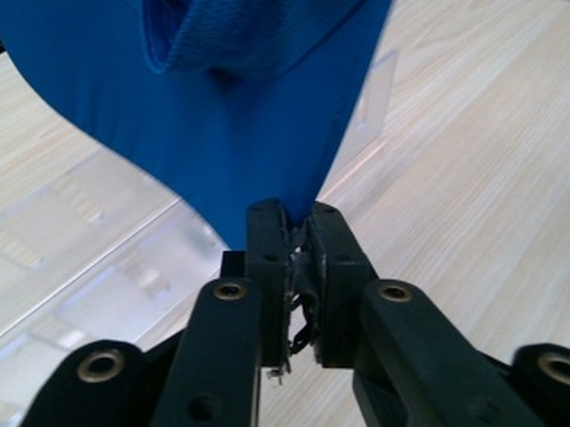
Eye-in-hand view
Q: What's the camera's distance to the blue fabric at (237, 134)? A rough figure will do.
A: 5 inches, roughly.
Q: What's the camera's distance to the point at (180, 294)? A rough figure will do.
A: 8 inches, roughly.
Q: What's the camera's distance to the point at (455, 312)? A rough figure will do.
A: 8 inches, roughly.
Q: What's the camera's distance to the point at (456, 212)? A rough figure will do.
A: 9 inches, roughly.
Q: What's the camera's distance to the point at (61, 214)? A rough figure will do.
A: 7 inches, roughly.
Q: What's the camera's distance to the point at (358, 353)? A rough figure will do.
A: 3 inches, roughly.
